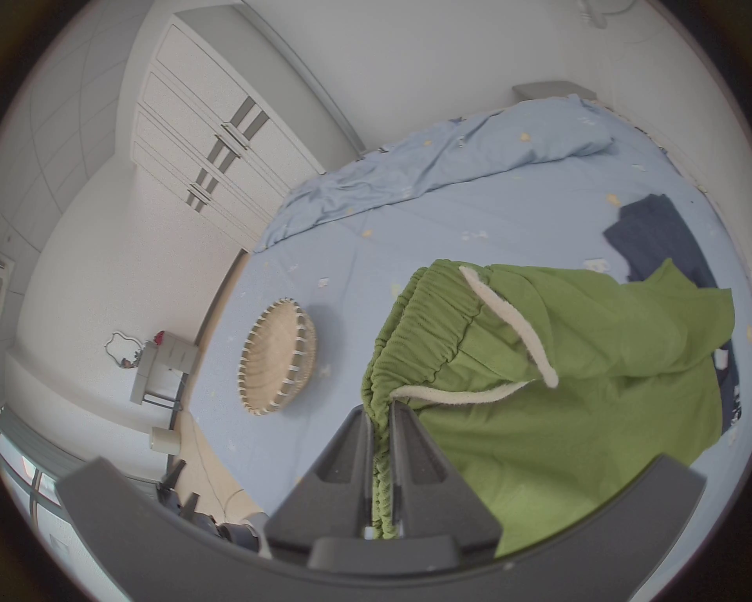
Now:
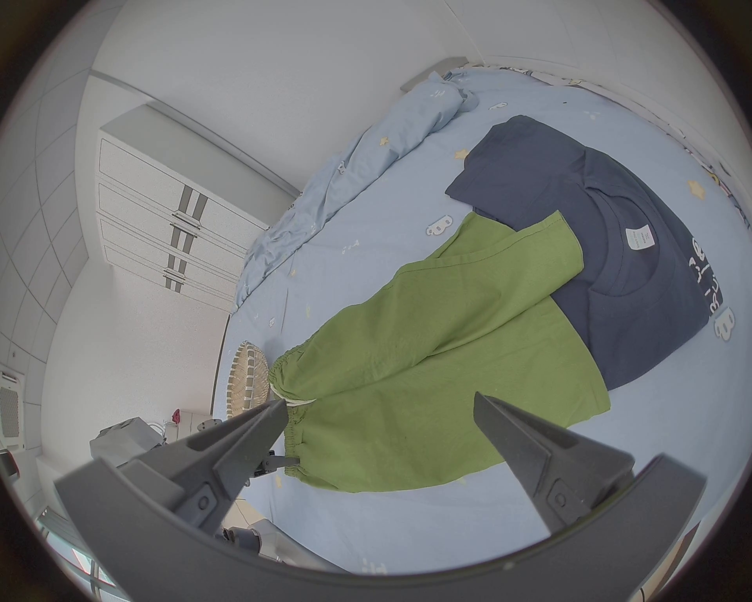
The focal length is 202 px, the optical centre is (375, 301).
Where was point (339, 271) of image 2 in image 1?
[454, 259]
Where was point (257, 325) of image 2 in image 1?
[295, 279]
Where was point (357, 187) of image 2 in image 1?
[479, 170]
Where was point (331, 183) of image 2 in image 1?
[446, 152]
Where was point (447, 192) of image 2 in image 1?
[605, 234]
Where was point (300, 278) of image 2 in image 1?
[380, 245]
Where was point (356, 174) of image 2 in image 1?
[483, 155]
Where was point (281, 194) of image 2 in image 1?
[345, 143]
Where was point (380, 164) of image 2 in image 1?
[514, 159]
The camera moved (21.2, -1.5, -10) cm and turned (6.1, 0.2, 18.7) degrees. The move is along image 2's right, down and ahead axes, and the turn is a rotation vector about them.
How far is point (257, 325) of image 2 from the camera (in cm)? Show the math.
In image 1: (295, 279)
Lens distortion: too large to triangulate
Depth by eye ≈ 75.9 cm
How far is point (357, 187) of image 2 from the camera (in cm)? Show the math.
In image 1: (479, 170)
Lens distortion: too large to triangulate
Depth by eye ≈ 57.8 cm
